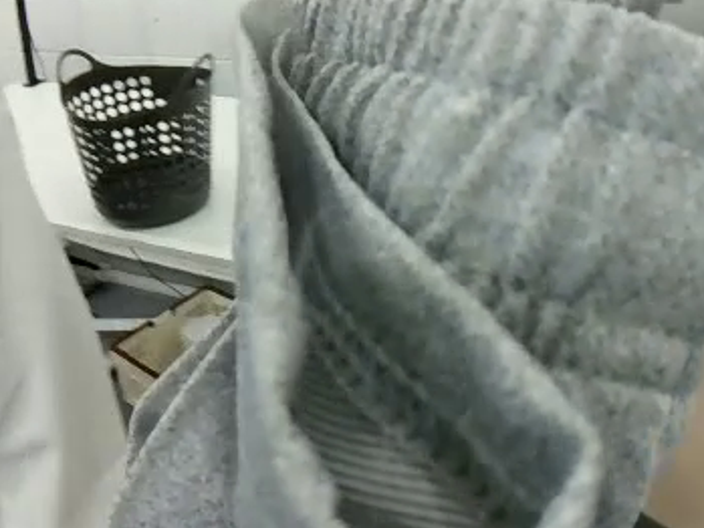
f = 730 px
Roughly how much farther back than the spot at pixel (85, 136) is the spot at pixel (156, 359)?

803 mm

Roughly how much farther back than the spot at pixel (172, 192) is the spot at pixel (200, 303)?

951 mm

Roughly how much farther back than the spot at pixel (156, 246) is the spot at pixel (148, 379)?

754 mm

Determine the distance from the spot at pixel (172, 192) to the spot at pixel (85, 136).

155 mm

